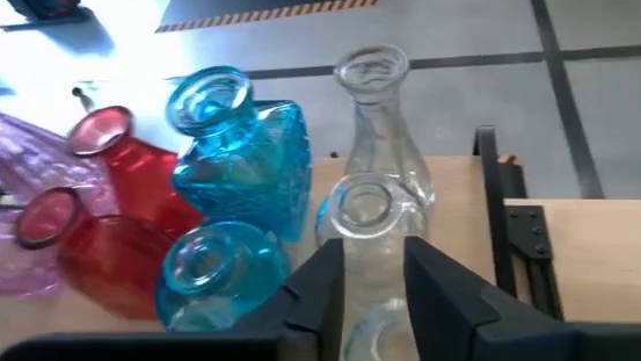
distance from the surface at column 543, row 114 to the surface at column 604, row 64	43 centimetres
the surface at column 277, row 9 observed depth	235 centimetres
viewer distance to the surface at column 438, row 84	174 centimetres
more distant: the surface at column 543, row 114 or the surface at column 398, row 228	the surface at column 543, row 114
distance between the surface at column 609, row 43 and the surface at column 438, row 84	82 centimetres
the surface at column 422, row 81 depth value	177 centimetres
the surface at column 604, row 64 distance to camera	162 centimetres
